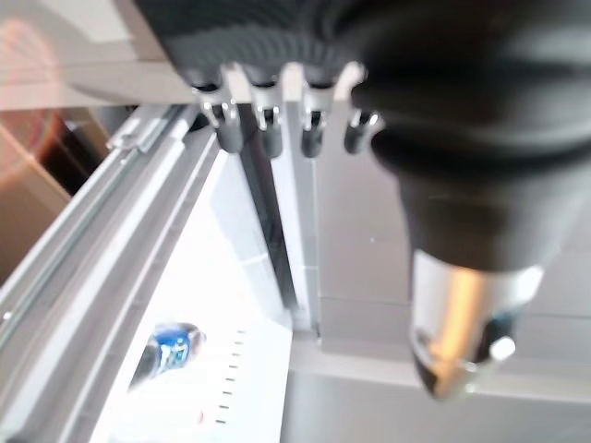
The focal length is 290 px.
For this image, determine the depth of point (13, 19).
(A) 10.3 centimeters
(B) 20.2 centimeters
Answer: B
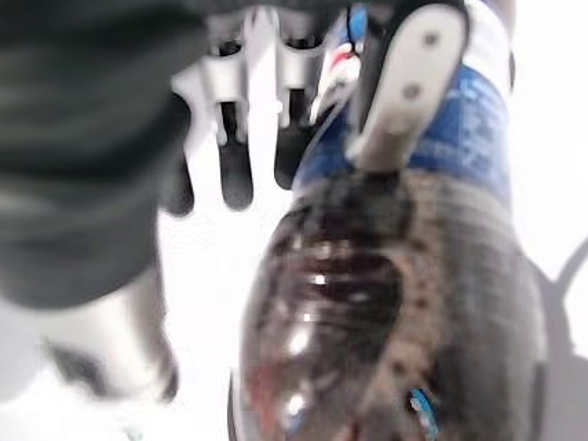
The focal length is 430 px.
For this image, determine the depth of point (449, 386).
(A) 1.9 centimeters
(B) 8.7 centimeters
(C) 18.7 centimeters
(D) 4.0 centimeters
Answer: B
